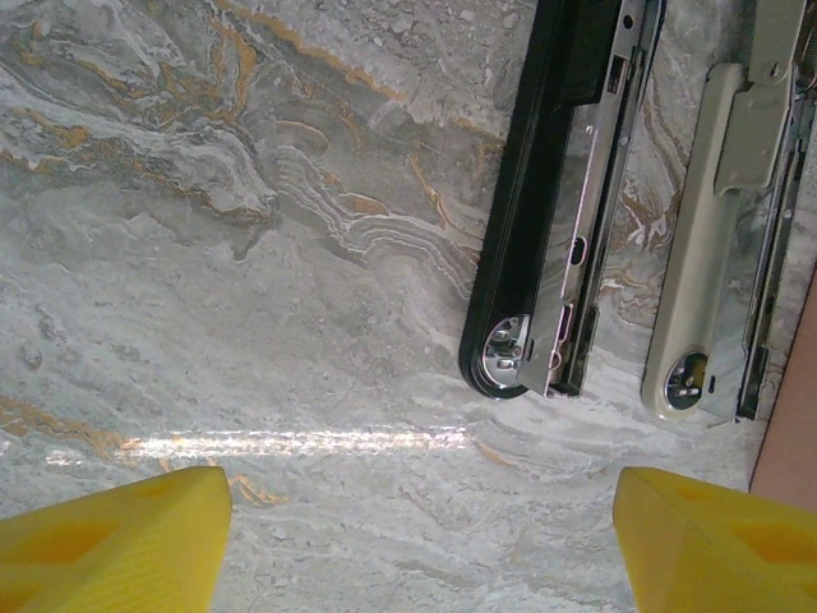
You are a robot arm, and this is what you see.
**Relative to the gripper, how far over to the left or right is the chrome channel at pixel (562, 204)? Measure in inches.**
right 1.8 inches

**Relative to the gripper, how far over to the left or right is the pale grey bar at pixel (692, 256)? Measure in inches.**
right 4.5 inches

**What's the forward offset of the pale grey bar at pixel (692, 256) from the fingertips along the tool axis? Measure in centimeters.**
13.1 centimeters

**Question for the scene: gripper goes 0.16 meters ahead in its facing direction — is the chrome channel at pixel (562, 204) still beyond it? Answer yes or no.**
no

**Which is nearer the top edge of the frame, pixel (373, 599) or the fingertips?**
the fingertips

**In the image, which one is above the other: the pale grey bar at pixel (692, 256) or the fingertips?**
the pale grey bar at pixel (692, 256)

